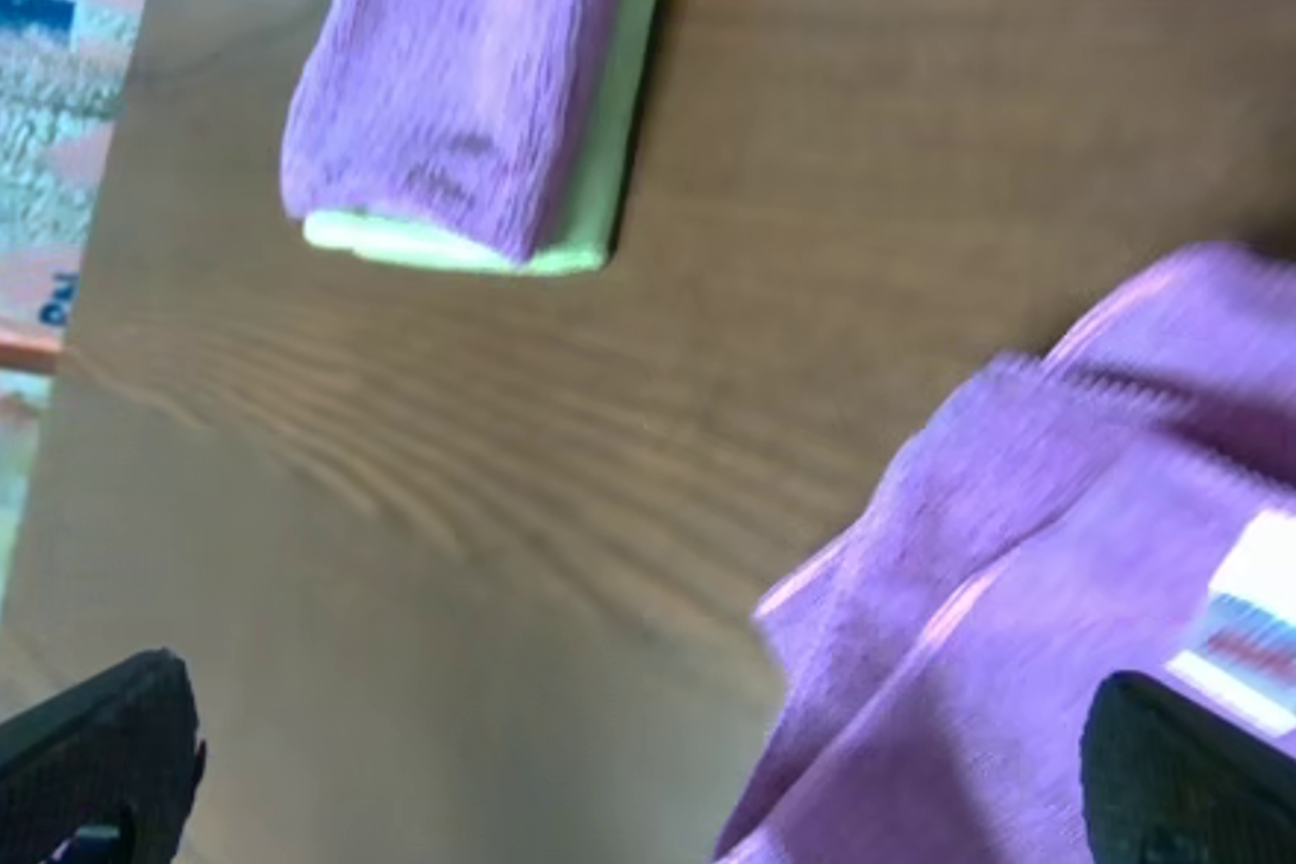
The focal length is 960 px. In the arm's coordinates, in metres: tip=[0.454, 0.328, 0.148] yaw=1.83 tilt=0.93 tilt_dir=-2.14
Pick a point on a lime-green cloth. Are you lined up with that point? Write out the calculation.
Lime-green cloth: at (380, 236)
Spot straight below the gripper: (1085, 665)
Error right in the picture ≈ -0.235 m
Error up in the picture ≈ 0.144 m
Picture right, in the arm's axes = (cos(yaw), sin(yaw)) = (cos(1.83), sin(1.83)) = (-0.256, 0.967)
Picture up, in the arm's axes = (-sin(yaw), cos(yaw)) = (-0.967, -0.256)
Move = error right × picture right + error up × picture up = -0.235 × (-0.256, 0.967) + 0.144 × (-0.967, -0.256) = (-0.079, -0.264) m
Target = tip + move = (0.454, 0.328) + (-0.079, -0.264) = (0.375, 0.064) m
Length of the move = √((-0.079)² + (-0.264)²) = 0.276 m
Lined up (within 0.02 m)? 0.276 ≥ 0.02, so no
